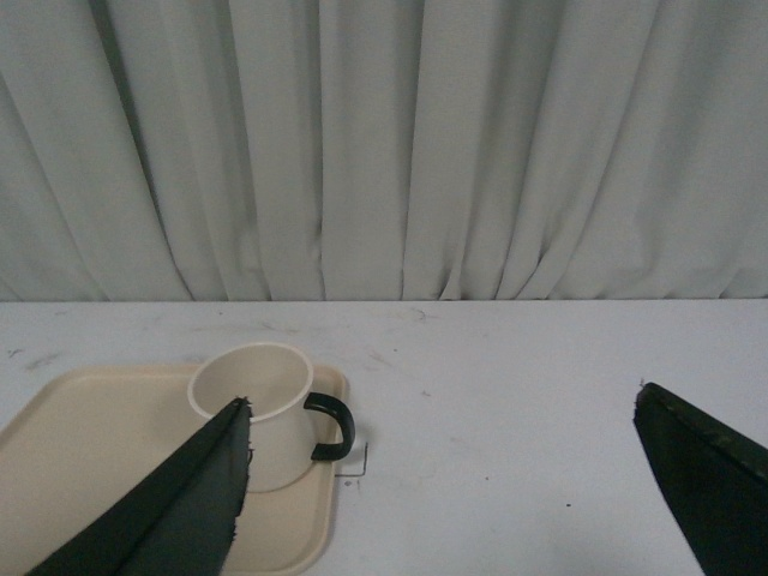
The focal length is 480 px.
How much approach distance remains between the fingertips and the handle in centimeters? Format: JSON
Answer: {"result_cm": 19.8}
If the end effector travels 40cm straight along where it's pointed, does it stop short of the mug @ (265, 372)? Format: JSON
Answer: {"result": false}
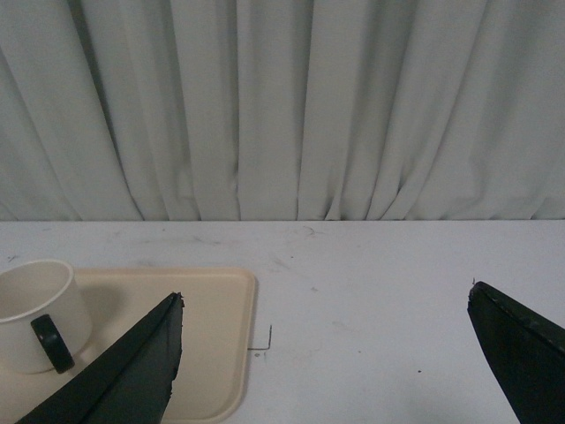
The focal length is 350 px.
How much approach distance remains between the fingertips and the handle in centimeters? Format: JSON
Answer: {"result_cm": 14.5}
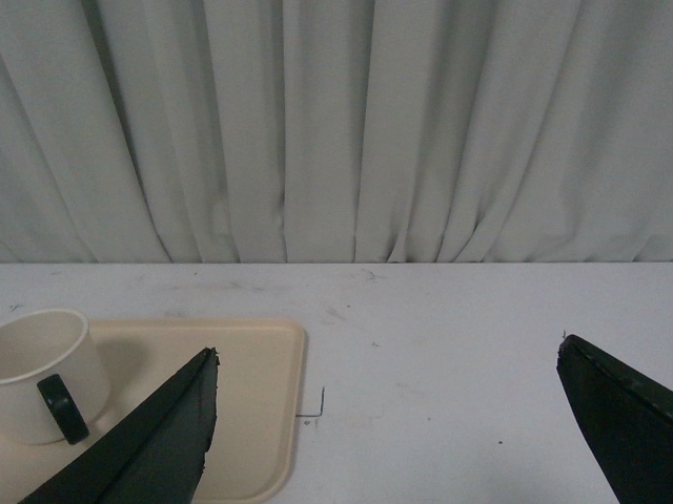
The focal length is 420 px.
How much approach distance remains between the fingertips and the handle in centimeters? Format: JSON
Answer: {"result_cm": 14.6}
